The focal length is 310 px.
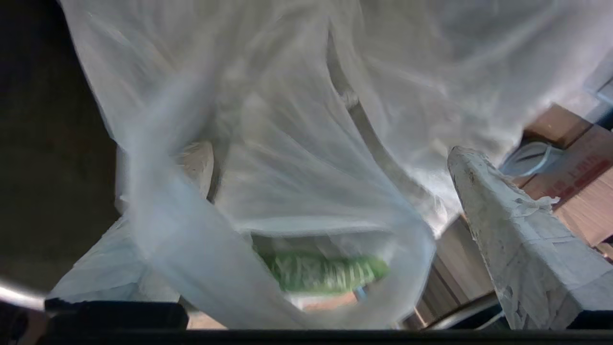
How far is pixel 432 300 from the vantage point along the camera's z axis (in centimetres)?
39.0

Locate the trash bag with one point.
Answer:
(287, 192)

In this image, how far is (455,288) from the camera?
388 mm
